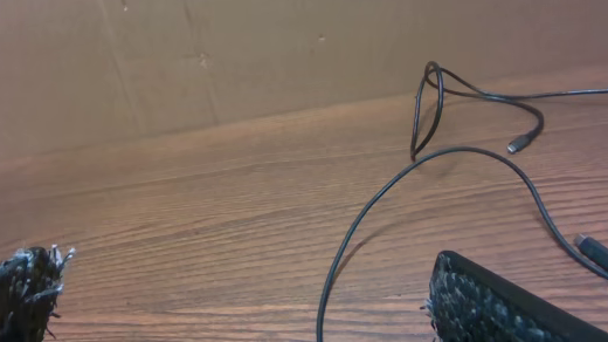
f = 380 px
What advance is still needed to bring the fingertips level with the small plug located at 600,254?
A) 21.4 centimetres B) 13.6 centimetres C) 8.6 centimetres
B
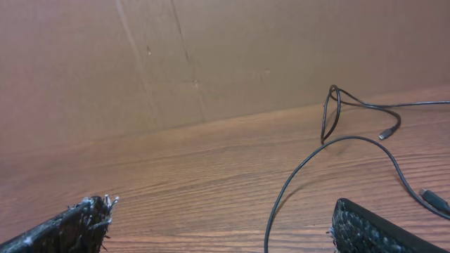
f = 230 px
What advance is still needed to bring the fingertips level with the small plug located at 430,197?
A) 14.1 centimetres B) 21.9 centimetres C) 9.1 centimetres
A
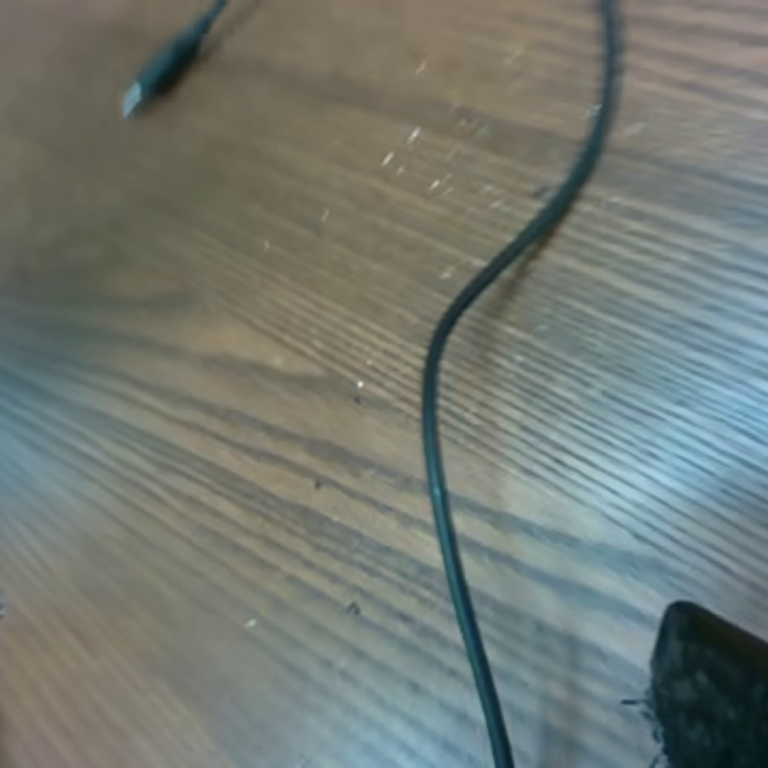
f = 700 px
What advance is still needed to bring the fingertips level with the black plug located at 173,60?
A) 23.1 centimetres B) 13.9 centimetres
A
